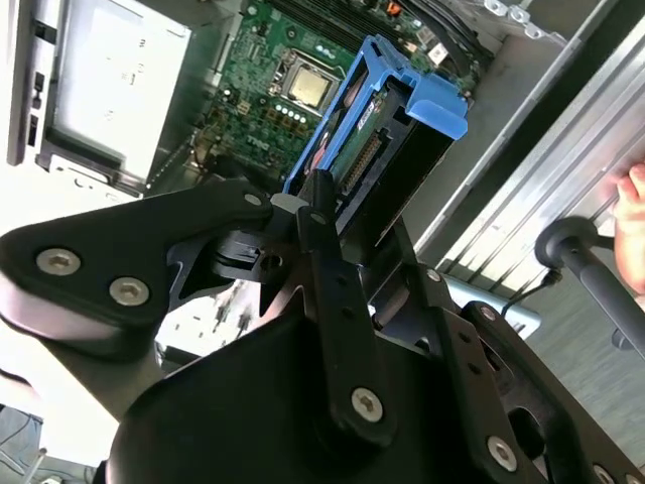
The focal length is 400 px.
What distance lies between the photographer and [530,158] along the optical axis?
0.48m

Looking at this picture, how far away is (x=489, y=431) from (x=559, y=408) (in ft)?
0.11

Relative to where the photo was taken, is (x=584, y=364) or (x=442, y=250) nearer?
(x=442, y=250)

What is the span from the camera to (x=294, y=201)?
0.427 feet

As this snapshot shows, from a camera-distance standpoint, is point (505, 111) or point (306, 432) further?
point (505, 111)

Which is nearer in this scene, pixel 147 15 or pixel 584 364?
pixel 147 15

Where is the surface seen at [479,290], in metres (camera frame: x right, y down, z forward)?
(0.223, 0.072, 0.563)

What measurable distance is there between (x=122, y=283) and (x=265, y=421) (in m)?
0.03

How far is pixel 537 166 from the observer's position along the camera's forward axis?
0.49 m

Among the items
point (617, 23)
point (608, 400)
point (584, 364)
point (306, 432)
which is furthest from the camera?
point (608, 400)

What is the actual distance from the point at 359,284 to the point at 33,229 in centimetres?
6.6

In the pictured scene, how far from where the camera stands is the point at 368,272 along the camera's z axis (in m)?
0.14

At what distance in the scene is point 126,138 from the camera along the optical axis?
1.030ft

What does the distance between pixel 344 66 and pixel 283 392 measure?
402mm

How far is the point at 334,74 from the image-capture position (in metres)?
0.41

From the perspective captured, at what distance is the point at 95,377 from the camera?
6.4 centimetres

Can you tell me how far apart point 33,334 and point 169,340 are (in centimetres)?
65.3

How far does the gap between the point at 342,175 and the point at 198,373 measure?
9.5 centimetres

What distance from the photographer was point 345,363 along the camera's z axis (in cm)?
7.1

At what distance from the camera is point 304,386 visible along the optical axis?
7.2 centimetres

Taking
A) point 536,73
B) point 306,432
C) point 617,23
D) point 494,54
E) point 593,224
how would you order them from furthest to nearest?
1. point 593,224
2. point 494,54
3. point 536,73
4. point 617,23
5. point 306,432

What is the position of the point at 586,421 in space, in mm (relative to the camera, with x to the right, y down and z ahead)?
(61, 42, 90)

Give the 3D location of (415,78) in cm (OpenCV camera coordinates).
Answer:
(3.0, -5.2, 12.8)
